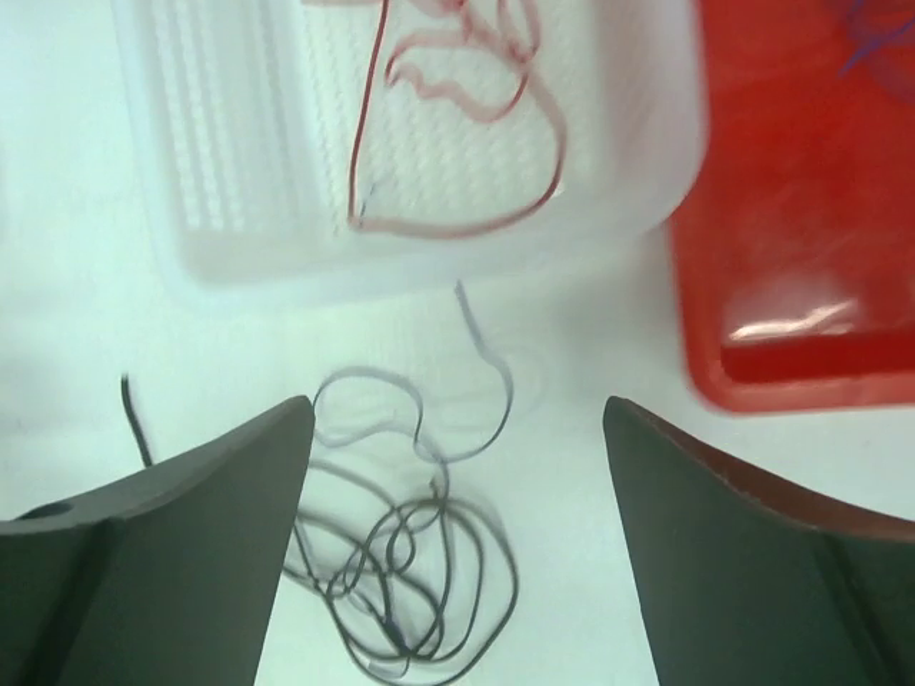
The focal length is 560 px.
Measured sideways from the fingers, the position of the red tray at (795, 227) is 16.7 cm to the right.
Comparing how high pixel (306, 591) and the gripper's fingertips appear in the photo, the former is lower.
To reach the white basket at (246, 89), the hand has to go left.
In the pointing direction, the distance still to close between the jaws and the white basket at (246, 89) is 25.1 cm.
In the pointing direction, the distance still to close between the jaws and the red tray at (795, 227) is 13.9 cm.
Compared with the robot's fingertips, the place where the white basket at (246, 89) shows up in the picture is higher.
